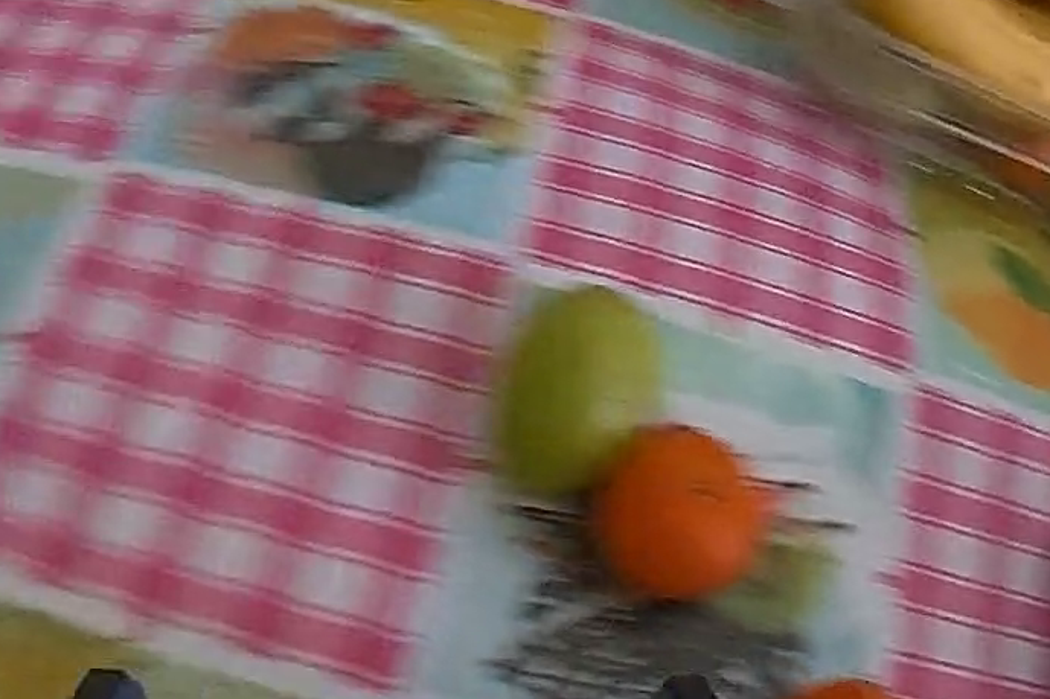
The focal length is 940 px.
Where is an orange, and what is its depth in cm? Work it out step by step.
Location: (678, 517)
Edge pixels: (637, 593), (720, 442)
Span in the image = sqrt((720 - 637)^2 + (593 - 442)^2) = 172 px
True span: about 3.9 cm
Distance from the camera = focal length * true span / span in the image = 940 * 3.9 / 172 = 21.3 cm
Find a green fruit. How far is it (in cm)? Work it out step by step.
Location: (578, 386)
Edge pixels: (579, 288), (579, 492)
Span in the image = 492 - 288 = 204 px
True span: about 4.8 cm
Distance from the camera = focal length * true span / span in the image = 940 * 4.8 / 204 = 22.1 cm
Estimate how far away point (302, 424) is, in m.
0.234
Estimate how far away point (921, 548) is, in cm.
22.8
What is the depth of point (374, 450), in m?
0.232
